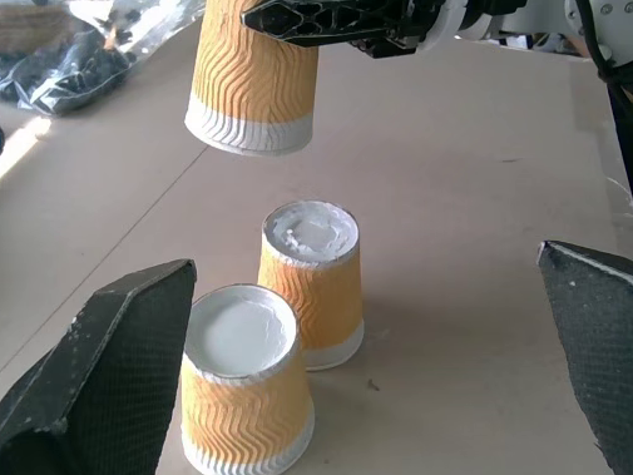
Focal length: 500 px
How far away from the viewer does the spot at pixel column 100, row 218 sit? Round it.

40 cm

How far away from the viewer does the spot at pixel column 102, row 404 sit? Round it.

6 cm

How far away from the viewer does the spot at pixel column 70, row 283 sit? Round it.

35 cm

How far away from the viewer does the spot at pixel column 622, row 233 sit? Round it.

40 cm

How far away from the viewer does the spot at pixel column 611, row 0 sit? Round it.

25 cm

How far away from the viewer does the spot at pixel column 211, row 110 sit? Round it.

25 cm

